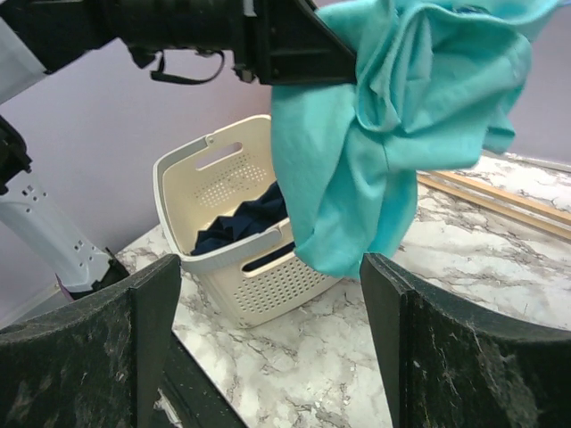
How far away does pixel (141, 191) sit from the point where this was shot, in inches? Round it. It's about 35 in away.
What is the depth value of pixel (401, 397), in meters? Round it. Approximately 0.10 m.
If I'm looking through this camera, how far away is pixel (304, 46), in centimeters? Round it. I'd estimate 27 cm.
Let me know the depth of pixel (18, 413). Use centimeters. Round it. Looks like 6 cm.
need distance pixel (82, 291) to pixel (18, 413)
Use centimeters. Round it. Somewhere around 56 cm.
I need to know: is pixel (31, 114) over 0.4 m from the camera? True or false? True.
